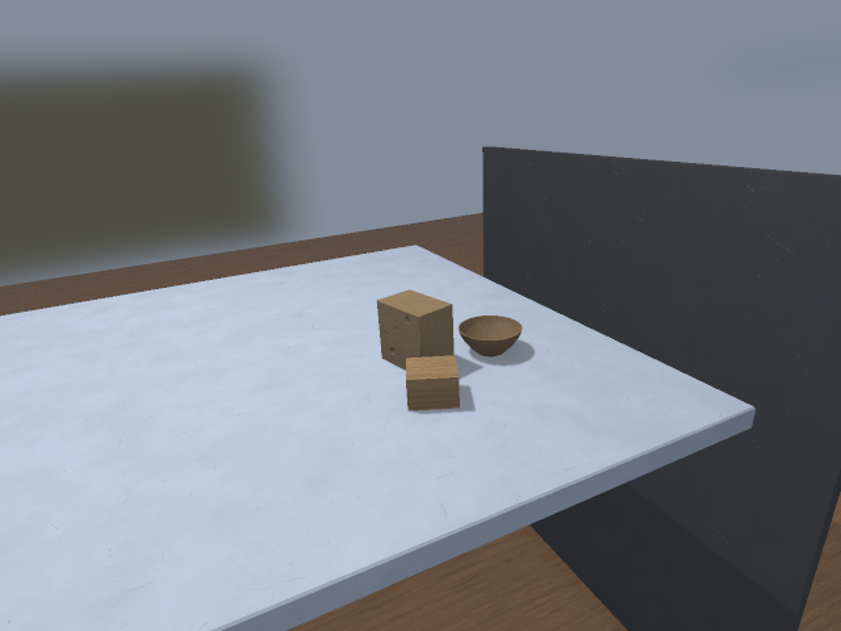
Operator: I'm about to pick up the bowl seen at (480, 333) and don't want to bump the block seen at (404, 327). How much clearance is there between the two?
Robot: 2.1 cm
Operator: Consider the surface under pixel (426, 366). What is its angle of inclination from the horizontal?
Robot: 0°
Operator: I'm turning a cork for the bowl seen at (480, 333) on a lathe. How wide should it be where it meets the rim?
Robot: 8.6 cm
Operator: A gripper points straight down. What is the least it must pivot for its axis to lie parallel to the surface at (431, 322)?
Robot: 0°
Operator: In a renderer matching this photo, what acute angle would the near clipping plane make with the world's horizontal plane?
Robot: 68°
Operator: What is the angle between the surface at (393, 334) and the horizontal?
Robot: 90°
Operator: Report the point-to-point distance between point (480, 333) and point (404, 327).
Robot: 14.6 cm
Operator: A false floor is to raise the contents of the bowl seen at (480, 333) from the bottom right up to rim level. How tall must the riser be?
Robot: 3.3 cm
